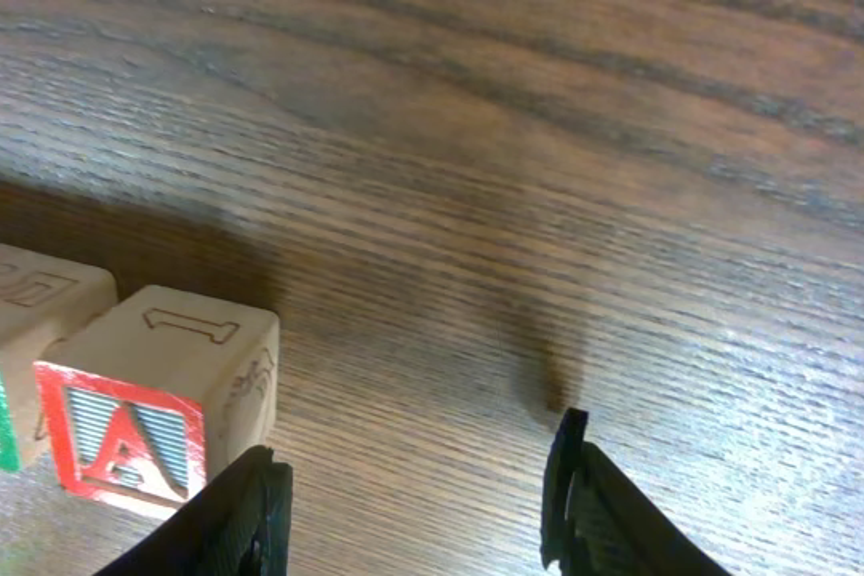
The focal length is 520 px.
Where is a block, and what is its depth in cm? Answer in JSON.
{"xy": [157, 383], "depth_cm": 8.4}
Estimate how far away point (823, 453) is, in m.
0.094
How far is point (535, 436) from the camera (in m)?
0.105
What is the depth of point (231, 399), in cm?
9.0
